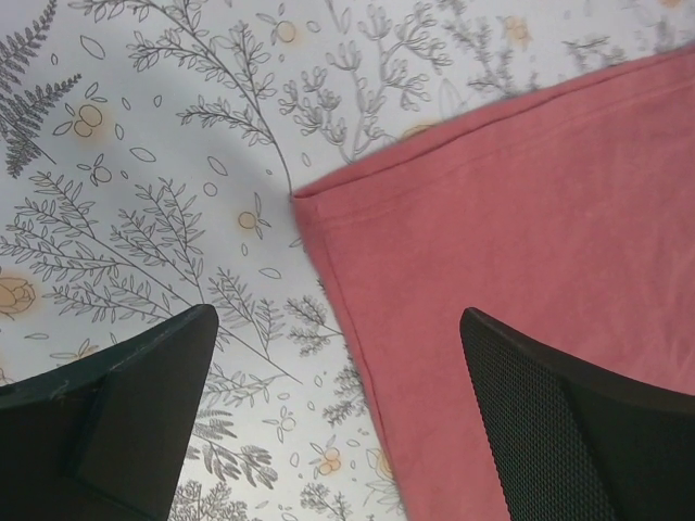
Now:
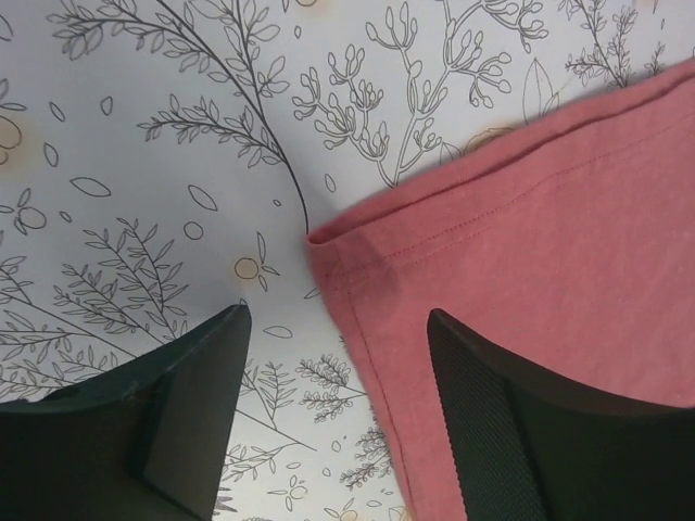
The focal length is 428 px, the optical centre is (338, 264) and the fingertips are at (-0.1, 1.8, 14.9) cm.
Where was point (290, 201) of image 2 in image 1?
[278, 171]
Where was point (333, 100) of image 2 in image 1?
[307, 102]
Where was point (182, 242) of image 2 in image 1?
[202, 197]
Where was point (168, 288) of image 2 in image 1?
[191, 232]
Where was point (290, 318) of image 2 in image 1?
[279, 262]
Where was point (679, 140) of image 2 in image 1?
[563, 138]
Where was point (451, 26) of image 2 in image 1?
[383, 56]
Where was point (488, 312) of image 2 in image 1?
[433, 265]
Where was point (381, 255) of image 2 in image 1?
[347, 212]
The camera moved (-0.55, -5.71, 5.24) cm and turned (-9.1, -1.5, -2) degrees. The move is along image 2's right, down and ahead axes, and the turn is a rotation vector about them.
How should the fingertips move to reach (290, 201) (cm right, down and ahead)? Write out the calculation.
In image 1: (278, 171)
Lens distortion: small
Without the rotation = (278, 171) rotated by (9.1, 1.5, 2) degrees = (291, 95)
Parallax in y = 95 − 201 = -106 px
Pixels from centre = 95 − 264 = -169 px
Depth = (focal length × move down − pixels from centre × move ahead) ÷ parallax = (428 × (-5.71) − (-169) × 5.24) ÷ (-106) = (-2443.88 − (-885.56)) ÷ (-106) = -1558.32 ÷ (-106) = 14.7 cm
Right of the camera = (x − centre x) × depth ÷ focal length = (290 − 338) × 14.7 ÷ 428 = -1.6 cm
Down from the camera = (y − centre y) × depth ÷ focal length = (201 − 264) × 14.7 ÷ 428 = -2.2 cm
From the fingertips = (right, down, depth) − fingertips = (-1.6, -2.2, 14.7) − (-0.1, 1.8, 14.9) = (-1.5, -4.0, -0.2) cm
Between the fingers? no
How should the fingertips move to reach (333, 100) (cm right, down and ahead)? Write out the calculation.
In image 1: (307, 102)
Lens distortion: small
Without the rotation = (307, 102) rotated by (9.1, 1.5, 2) degrees = (324, 18)
Parallax in y = 18 − 100 = -82 px
Pixels from centre = 18 − 264 = -246 px
Depth = (focal length × move down − pixels from centre × move ahead) ÷ parallax = (428 × (-5.71) − (-246) × 5.24) ÷ (-82) = (-2443.88 − (-1289.04)) ÷ (-82) = -1154.84 ÷ (-82) = 14.1 cm
Right of the camera = (x − centre x) × depth ÷ focal length = (333 − 338) × 14.1 ÷ 428 = -0.2 cm
Down from the camera = (y − centre y) × depth ÷ focal length = (100 − 264) × 14.1 ÷ 428 = -5.4 cm
From the fingertips = (right, down, depth) − fingertips = (-0.2, -5.4, 14.1) − (-0.1, 1.8, 14.9) = (-0.1, -7.2, -0.8) cm
Between the fingers? no
